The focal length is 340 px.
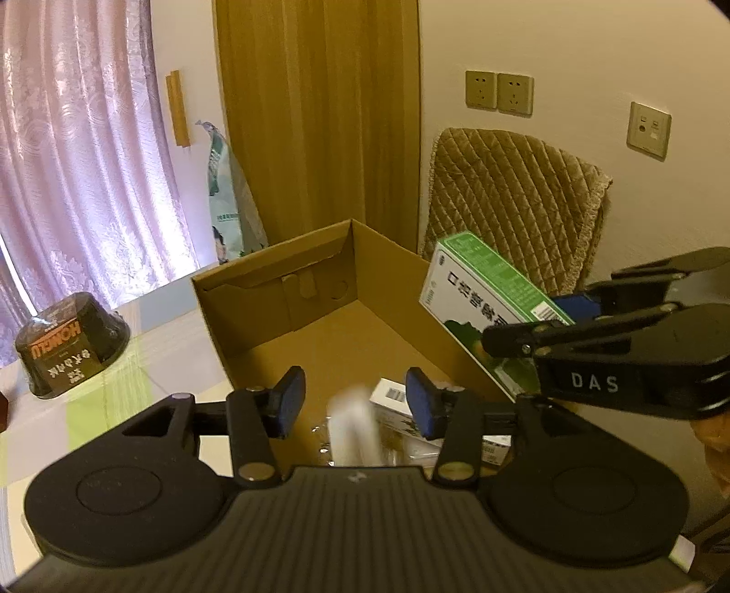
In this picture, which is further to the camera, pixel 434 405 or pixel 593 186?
pixel 593 186

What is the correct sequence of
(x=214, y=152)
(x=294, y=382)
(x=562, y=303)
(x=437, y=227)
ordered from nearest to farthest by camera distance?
1. (x=294, y=382)
2. (x=562, y=303)
3. (x=214, y=152)
4. (x=437, y=227)

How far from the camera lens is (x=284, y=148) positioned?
60.5 centimetres

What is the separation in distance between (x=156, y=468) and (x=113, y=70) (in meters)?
1.400

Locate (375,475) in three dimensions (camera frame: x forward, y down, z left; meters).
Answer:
(0.060, 0.036, -0.003)

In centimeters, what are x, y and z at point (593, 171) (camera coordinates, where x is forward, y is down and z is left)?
(47.0, -21.2, -41.6)

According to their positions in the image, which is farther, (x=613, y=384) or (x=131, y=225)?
(x=131, y=225)

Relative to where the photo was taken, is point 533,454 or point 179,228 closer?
point 533,454

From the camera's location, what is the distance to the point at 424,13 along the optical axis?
61.5 centimetres

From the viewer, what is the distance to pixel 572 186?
1.660 feet

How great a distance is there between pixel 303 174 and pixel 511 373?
1.944 feet

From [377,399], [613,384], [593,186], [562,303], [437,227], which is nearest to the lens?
[613,384]

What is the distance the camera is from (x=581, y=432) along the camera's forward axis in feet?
0.221

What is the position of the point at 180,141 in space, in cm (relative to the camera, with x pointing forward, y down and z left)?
(77.5, -41.0, 48.2)

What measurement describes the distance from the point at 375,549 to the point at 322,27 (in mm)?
733

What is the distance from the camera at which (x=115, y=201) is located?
1.047 meters

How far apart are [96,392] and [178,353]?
141mm

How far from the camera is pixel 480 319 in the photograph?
19.0 cm

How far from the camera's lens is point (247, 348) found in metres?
0.418

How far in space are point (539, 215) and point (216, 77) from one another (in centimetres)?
65.6

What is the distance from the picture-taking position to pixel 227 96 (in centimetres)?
48.5

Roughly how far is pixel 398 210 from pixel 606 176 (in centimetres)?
54.5

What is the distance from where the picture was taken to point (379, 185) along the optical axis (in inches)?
31.83
